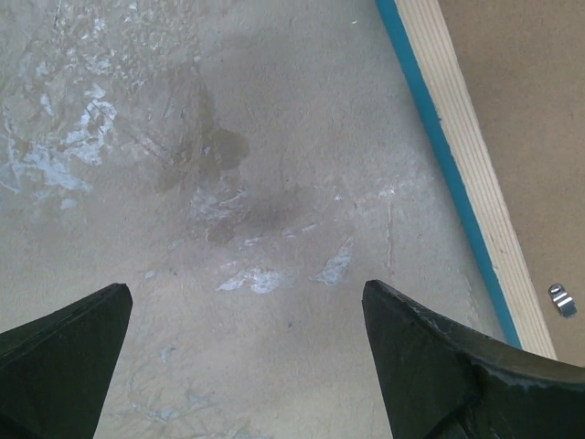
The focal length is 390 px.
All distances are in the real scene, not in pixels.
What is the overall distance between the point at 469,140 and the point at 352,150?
0.162ft

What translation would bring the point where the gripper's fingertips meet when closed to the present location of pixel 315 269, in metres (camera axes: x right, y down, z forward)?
(0.029, 0.000, 0.060)

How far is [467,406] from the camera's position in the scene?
7.7cm

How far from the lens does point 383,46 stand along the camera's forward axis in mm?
170

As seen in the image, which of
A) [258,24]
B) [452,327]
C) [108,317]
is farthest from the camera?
[258,24]

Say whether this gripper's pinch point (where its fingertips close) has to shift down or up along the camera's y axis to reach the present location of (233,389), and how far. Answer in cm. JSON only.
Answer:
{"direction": "down", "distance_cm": 7.6}

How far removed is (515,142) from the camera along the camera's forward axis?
18.2 cm

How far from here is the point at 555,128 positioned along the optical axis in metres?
0.181

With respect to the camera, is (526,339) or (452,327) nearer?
(452,327)

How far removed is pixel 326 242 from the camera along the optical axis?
0.202m

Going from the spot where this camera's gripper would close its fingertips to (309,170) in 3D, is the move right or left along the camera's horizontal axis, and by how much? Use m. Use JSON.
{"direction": "right", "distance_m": 0.025}

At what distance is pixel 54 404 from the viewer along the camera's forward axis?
90mm

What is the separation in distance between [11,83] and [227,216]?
0.110 m

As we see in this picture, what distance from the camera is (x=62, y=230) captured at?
18.7 cm

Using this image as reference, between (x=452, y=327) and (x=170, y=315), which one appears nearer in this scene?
(x=452, y=327)

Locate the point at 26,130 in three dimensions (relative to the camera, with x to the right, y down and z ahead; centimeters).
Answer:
(-11.9, -4.0, 16.8)

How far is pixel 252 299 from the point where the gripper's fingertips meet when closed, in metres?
0.066

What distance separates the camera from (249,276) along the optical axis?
0.675 ft

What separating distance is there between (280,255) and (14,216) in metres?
0.133

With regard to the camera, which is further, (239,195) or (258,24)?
(239,195)

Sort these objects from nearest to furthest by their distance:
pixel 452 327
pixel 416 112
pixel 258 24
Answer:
pixel 452 327 < pixel 258 24 < pixel 416 112

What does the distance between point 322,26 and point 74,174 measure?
13.0cm

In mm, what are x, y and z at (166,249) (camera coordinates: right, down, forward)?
(-64, 15, 196)

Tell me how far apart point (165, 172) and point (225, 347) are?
4.14 inches

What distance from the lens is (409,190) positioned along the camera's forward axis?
0.195 meters

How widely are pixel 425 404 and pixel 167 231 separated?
141 mm

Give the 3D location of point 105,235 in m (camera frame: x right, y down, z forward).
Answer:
(-0.093, 0.008, 0.190)
